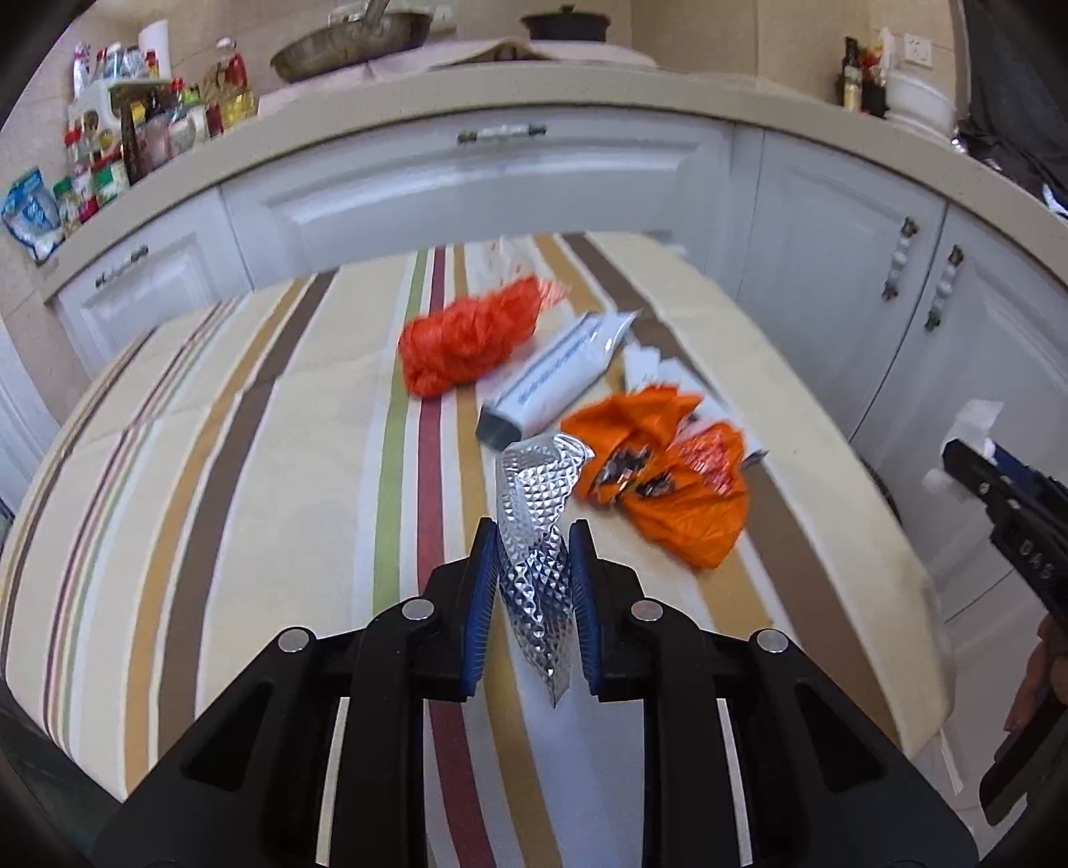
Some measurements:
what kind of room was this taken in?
It looks like a kitchen, with a counter and cabinets behind the table.

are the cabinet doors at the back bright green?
No, the cabinet doors are white.

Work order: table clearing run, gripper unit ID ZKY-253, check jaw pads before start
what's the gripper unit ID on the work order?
The gripper unit ID is ZKY-253.

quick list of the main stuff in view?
gripper, silver wrapper, orange and red plastic, white tube, pans, bottles, cabinets

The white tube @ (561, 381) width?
1.3 inches

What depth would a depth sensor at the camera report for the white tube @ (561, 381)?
8.3 inches

